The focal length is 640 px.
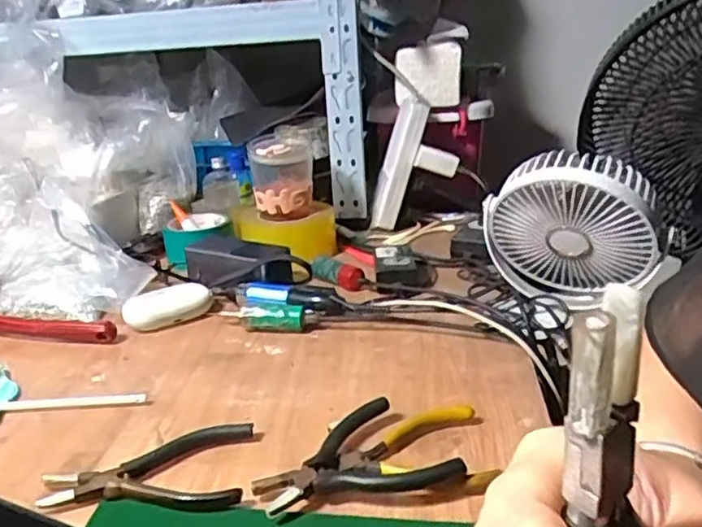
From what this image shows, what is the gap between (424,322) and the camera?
630mm

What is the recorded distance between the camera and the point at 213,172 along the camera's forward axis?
0.92 meters

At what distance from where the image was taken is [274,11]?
0.87 meters

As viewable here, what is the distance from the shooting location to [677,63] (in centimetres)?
79.9

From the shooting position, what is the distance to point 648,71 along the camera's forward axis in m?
0.84

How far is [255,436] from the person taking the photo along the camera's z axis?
479 mm

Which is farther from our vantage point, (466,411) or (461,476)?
(466,411)

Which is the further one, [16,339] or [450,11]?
[450,11]

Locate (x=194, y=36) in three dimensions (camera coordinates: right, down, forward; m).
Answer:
(-0.206, -0.299, 0.835)

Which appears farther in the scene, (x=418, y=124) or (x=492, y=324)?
(x=418, y=124)

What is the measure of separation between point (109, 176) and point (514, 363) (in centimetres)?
60.0

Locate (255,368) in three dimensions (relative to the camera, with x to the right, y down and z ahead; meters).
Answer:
(-0.087, 0.096, 0.580)

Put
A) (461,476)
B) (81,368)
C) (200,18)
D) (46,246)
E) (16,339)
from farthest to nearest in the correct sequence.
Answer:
(200,18) → (46,246) → (16,339) → (81,368) → (461,476)

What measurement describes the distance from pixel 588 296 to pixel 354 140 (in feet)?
1.29

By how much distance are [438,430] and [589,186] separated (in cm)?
24.3

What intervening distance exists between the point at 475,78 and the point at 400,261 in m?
0.42

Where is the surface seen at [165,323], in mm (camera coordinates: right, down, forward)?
(-191, 62, 651)

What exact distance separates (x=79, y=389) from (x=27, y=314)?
0.18m

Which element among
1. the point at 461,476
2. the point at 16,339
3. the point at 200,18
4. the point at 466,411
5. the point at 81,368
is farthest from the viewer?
the point at 200,18

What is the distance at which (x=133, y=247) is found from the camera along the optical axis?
2.794ft

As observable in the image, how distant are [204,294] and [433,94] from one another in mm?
457

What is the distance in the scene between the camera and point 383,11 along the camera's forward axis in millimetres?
1137

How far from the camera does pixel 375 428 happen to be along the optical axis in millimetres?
480
